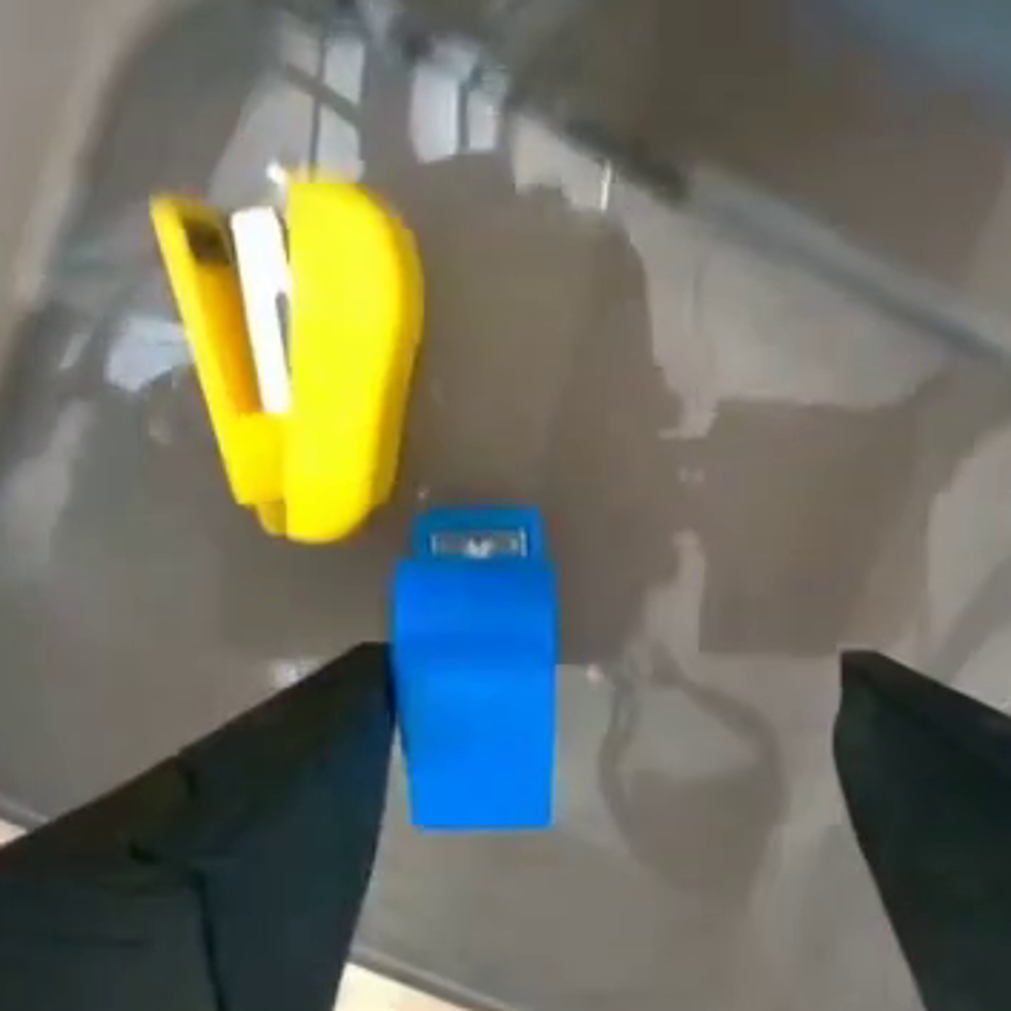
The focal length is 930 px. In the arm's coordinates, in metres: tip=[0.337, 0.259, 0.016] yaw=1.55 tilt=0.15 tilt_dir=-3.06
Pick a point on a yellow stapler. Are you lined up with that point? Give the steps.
Yellow stapler: pixel (302, 362)
Spot straight below the gripper: (600, 638)
Gap right in the picture ≈ -0.034 m
Gap up in the picture ≈ 0.037 m
Picture right, in the arm's axes = (cos(yaw), sin(yaw)) = (cos(1.55), sin(1.55)) = (0.021, 1.000)
Picture up, in the arm's axes = (-sin(yaw), cos(yaw)) = (-1.000, 0.021)
Move = gap right × picture right + gap up × picture up = -0.034 × (0.021, 1.000) + 0.037 × (-1.000, 0.021) = (-0.038, -0.033) m
Target = tip + move = (0.337, 0.259) + (-0.038, -0.033) = (0.299, 0.226) m
Length of the move = √((-0.038)² + (-0.033)²) = 0.050 m
Lined up (within 0.02 m)? 0.050 ≥ 0.02, so no
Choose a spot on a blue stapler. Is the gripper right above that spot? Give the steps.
Blue stapler: pixel (471, 688)
Spot straight below the gripper: (600, 638)
Gap right in the picture ≈ -0.016 m
Gap up in the picture ≈ 0.004 m
Picture right, in the arm's axes = (cos(yaw), sin(yaw)) = (cos(1.55), sin(1.55)) = (0.021, 1.000)
Picture up, in the arm's axes = (-sin(yaw), cos(yaw)) = (-1.000, 0.021)
Move = gap right × picture right + gap up × picture up = -0.016 × (0.021, 1.000) + 0.004 × (-1.000, 0.021) = (-0.004, -0.016) m
Target = tip + move = (0.337, 0.259) + (-0.004, -0.016) = (0.333, 0.243) m
Length of the move = √((-0.004)² + (-0.016)²) = 0.016 m
Lined up (within 0.02 m)? 0.016 < 0.02, so yes
